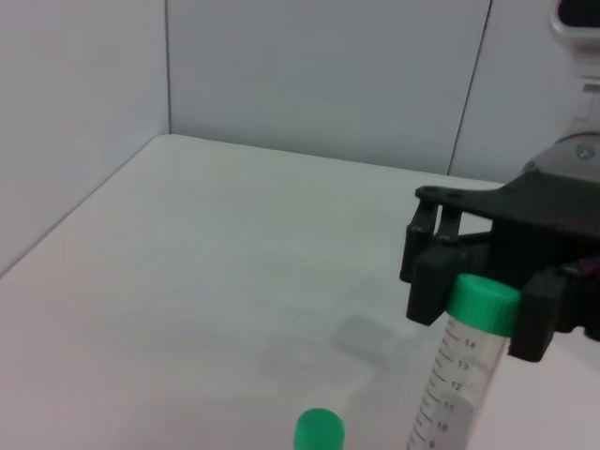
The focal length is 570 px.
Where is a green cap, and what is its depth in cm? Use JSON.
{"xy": [320, 428], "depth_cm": 23.8}
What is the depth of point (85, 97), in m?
0.556
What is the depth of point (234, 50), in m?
0.715
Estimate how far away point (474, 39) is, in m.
0.670
